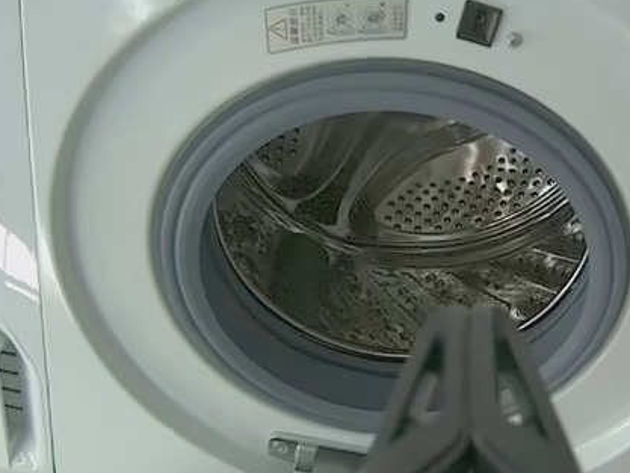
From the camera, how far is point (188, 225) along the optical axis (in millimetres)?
534

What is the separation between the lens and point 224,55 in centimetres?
45.6

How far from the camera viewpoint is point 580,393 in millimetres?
576

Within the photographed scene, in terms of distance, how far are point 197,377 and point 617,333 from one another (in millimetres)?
341

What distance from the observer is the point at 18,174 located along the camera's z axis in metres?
0.524

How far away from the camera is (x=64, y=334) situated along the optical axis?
602 millimetres

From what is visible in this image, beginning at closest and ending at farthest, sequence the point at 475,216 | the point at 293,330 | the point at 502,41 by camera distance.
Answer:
the point at 502,41 → the point at 293,330 → the point at 475,216

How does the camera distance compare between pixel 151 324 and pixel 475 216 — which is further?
pixel 475 216

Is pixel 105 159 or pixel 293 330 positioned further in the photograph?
pixel 293 330

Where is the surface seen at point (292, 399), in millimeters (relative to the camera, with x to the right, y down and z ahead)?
(-19, 137, 634)

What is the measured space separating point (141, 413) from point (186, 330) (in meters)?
0.094

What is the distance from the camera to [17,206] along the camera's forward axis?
1.770ft

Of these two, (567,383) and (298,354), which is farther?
(298,354)

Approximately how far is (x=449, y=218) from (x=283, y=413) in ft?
1.287

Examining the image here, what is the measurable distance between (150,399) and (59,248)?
159mm

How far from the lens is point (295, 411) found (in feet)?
2.109

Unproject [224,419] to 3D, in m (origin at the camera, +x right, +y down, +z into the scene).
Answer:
(-0.078, 0.158, 0.661)

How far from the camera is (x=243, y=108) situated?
1.562 feet

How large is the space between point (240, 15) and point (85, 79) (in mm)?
101

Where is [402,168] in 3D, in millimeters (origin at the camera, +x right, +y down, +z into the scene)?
(105, -83, 907)

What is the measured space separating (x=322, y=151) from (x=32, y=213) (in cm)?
41.8

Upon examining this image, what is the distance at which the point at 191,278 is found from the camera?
0.564 m

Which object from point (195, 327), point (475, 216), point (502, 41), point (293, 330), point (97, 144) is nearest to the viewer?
point (502, 41)
